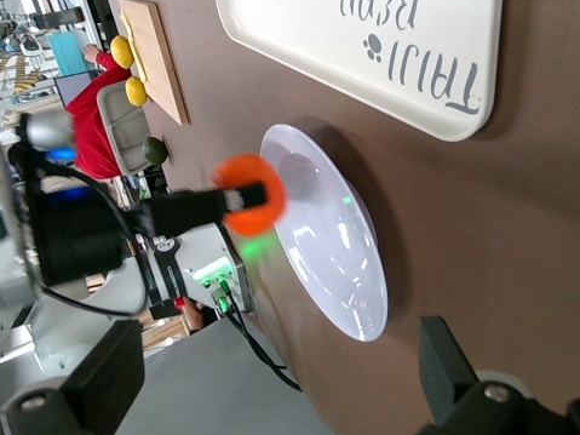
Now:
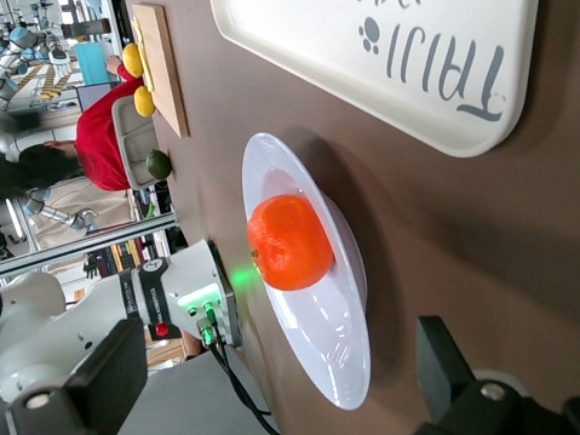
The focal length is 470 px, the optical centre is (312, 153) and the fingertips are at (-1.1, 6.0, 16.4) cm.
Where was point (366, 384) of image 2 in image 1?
[384, 318]
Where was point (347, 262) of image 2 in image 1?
[366, 225]
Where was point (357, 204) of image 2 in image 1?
[367, 178]
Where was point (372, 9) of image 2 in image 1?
[374, 27]
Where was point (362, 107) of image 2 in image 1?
[368, 102]
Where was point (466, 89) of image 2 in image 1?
[451, 91]
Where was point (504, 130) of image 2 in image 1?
[480, 121]
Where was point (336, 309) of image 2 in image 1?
[352, 264]
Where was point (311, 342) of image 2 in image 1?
[331, 293]
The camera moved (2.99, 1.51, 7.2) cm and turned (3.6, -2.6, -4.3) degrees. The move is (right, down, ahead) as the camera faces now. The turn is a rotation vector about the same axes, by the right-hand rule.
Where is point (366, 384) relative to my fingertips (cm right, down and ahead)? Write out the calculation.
Same point in image 1: (384, 318)
Lens distortion: small
Without the rotation = (384, 318) rotated by (-3.6, 2.6, 4.3) degrees = (394, 359)
Parallax in x = 394 − 366 = 28 px
Pixels from centre = 394 − 312 = 82 px
Depth = (focal length × move right − pixels from centre × move ahead) / parallax = (470 × 2.99 − 82 × 7.2) / 28 = (1405.3 − 590.4) / 28 = 814.9 / 28 = 29.1 cm
Right of the camera = (x − centre x) × depth / focal length = (366 − 312) × 29.1 / 470 = 3.3 cm
Down from the camera = (y − centre y) × depth / focal length = (384 − 153) × 29.1 / 470 = 14.3 cm
Offset = (right, down, depth) − fingertips = (3.3, 14.3, 29.1) − (-1.1, 6.0, 16.4) = (4.4, 8.3, 12.7) cm
If I closed now, would that point be between the fingertips? no
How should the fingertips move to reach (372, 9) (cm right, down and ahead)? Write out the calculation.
Same point in image 1: (374, 27)
Lens distortion: small
Without the rotation = (374, 27) rotated by (-3.6, 2.6, 4.3) degrees = (403, 63)
Parallax in y = 63 − 9 = 54 px
Pixels from centre = 63 − 153 = -90 px
Depth = (focal length × move down − pixels from centre × move ahead) / parallax = (470 × 1.51 − (-90) × 7.2) / 54 = (709.7 − (-648)) / 54 = 1357.7 / 54 = 25.1 cm
Right of the camera = (x − centre x) × depth / focal length = (372 − 312) × 25.1 / 470 = 3.2 cm
Down from the camera = (y − centre y) × depth / focal length = (9 − 153) × 25.1 / 470 = -7.7 cm
Offset = (right, down, depth) − fingertips = (3.2, -7.7, 25.1) − (-1.1, 6.0, 16.4) = (4.3, -13.7, 8.7) cm
If I closed now, would that point be between the fingertips? no
